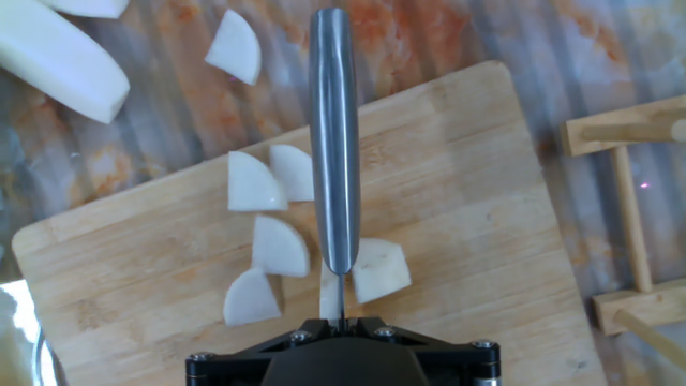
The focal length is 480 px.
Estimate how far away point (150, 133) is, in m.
0.323
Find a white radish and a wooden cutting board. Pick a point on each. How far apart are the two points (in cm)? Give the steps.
White radish: at (50, 54), depth ≈ 29.6 cm
Wooden cutting board: at (132, 262), depth ≈ 31.4 cm
Gap in the image plane ≈ 13.6 cm
Depth gap = 31.4 - 29.6 = 1.8 cm
Total distance = √(gap in the image plane² + depth gap²) = √(13.6² + 1.8²) = 13.7 cm
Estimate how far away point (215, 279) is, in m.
0.311
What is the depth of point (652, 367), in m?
0.314
